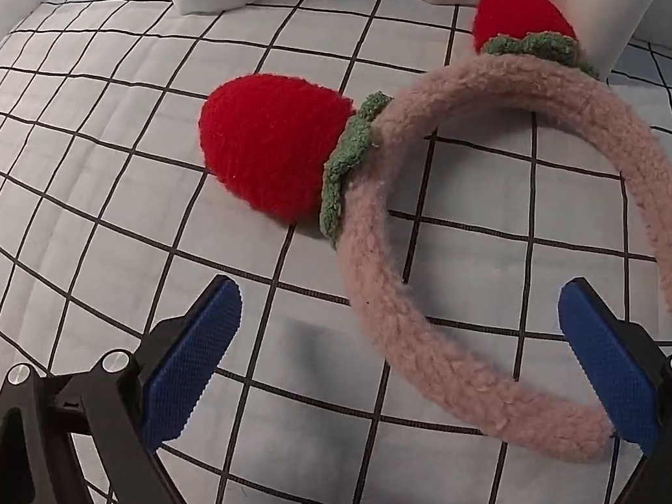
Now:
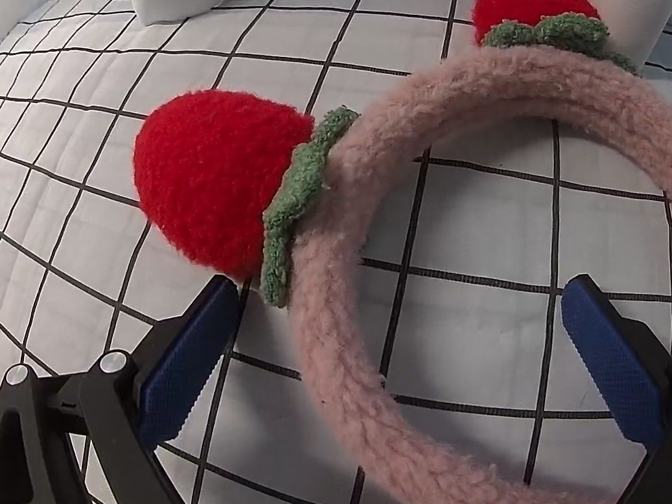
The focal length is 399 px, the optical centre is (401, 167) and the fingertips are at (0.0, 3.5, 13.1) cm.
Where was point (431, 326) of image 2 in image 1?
[439, 261]
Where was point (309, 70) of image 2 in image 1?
[338, 63]
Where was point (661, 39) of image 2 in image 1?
[627, 51]
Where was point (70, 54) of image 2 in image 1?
[108, 36]
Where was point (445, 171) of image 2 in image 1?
[448, 147]
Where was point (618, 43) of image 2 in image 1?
[587, 54]
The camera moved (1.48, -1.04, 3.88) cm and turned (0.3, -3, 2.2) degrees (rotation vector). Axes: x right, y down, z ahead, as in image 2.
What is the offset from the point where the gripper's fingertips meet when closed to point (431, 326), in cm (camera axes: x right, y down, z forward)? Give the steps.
Match in image 1: (439, 261)
Lens distortion: too large to triangulate
Estimated depth: about 11.0 cm
Right of the camera: about 0.9 cm
Down from the camera: about 4.7 cm
From the fingertips = (right, down, depth) - fingertips = (0.9, 4.7, 11.0) - (0.0, 3.5, 13.1) = (0.9, 1.2, -2.1) cm
Between the fingers? yes
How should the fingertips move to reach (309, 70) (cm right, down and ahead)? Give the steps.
Match in image 1: (338, 63)
Lens distortion: small
With the camera's turn undone = (338, 63) rotated by (-0.3, 3, -2.2) degrees = (355, 68)
Shift in x = 355 - 309 = 46 px
Pixels from centre = 355 - 401 = -46 px
Depth = (focal length * move right - pixels from centre * move ahead) / shift = (399 * 1.48 - (-46) * 3.88) / 46 = (590.52 - (-178.48)) / 46 = 769 / 46 = 16.7 cm
Right of the camera: about -4.0 cm
Down from the camera: about -4.2 cm
From the fingertips = (right, down, depth) - fingertips = (-4.0, -4.2, 16.7) - (0.0, 3.5, 13.1) = (-4.0, -7.7, 3.6) cm
Between the fingers? no
